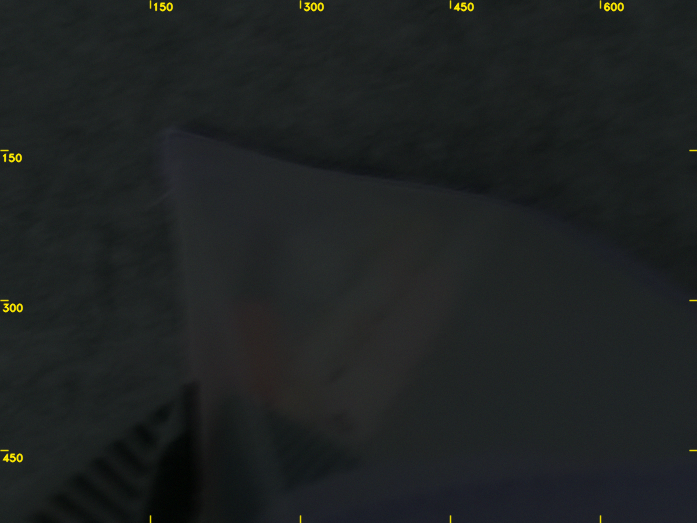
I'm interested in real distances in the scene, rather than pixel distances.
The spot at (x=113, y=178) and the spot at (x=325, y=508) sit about 7.7 in from each other.
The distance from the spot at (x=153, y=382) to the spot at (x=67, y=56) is 4.2 in.
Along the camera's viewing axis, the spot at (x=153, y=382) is 10.5 in out.
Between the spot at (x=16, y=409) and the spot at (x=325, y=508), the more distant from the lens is the spot at (x=16, y=409).
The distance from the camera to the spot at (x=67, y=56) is 10.6 in.
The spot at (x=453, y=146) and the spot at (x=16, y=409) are 6.6 in apart.
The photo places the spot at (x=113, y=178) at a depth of 10.6 in.
